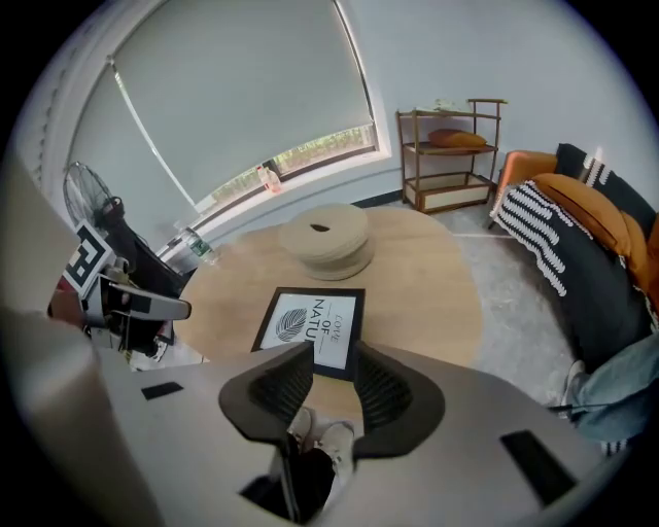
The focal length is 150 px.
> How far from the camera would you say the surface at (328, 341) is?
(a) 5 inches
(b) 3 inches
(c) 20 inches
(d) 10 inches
d
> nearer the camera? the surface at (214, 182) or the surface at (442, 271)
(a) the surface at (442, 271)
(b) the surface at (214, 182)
a
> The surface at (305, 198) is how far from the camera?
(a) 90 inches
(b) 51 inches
b
